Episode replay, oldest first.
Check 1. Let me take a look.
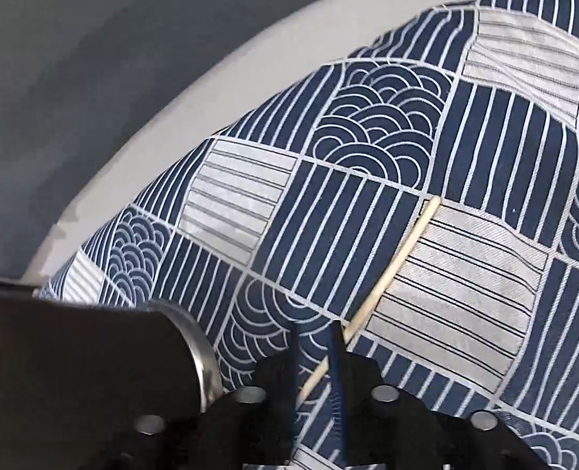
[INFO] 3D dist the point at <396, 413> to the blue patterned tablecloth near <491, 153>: 13.0 cm.
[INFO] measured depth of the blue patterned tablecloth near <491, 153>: 13.4 cm.
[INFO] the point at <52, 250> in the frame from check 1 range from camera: 40.2 cm.
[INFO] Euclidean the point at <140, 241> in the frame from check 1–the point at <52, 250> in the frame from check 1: 28.8 cm.
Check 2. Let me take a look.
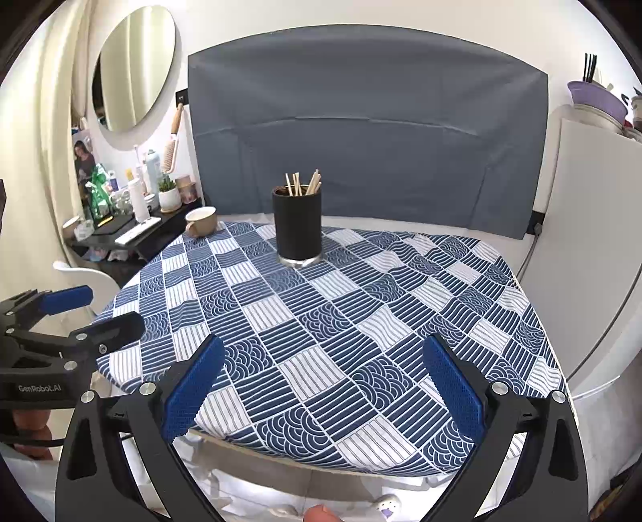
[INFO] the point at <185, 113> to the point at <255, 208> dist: 44.6 cm.
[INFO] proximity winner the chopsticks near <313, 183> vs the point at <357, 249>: The chopsticks near <313, 183>.
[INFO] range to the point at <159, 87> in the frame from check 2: 56.0 cm.
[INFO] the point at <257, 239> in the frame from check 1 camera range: 19.2 cm.
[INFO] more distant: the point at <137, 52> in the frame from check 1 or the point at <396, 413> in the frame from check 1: The point at <137, 52> in the frame from check 1.
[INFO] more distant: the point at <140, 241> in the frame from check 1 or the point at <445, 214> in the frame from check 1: The point at <140, 241> in the frame from check 1.
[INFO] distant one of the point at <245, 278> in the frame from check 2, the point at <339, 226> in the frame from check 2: The point at <339, 226> in the frame from check 2.
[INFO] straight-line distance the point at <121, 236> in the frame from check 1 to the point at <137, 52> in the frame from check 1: 15.6 cm.
